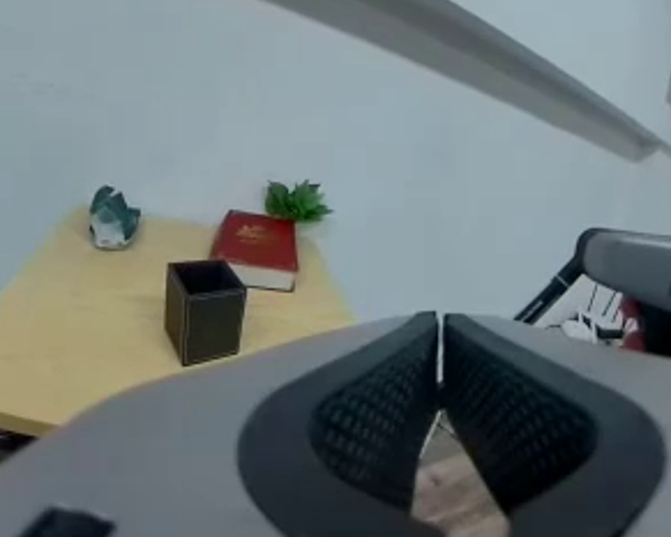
between the black square pen holder at (201, 307) and the small plant at (296, 203) which is further from camera -> small plant
What is the distance between the camera and pixel (425, 123)? Measure in cm. Round it. Digits only. -> 98
I'm trying to figure out if pixel (284, 328) or pixel (637, 194) is closer to the camera. Which? -> pixel (284, 328)
79 centimeters — is pixel (469, 155) closer than that to the camera? -> no
Pick the farther one: pixel (600, 100) or pixel (270, 5). -> pixel (600, 100)
What depth would a depth sensor at the camera report for pixel (471, 275)? Measure in cm. Round it. Digits only. -> 135
How far is the black square pen holder at (201, 307) away from the small plant at (296, 203)? Measure in cm. Round it. Digits only. -> 52
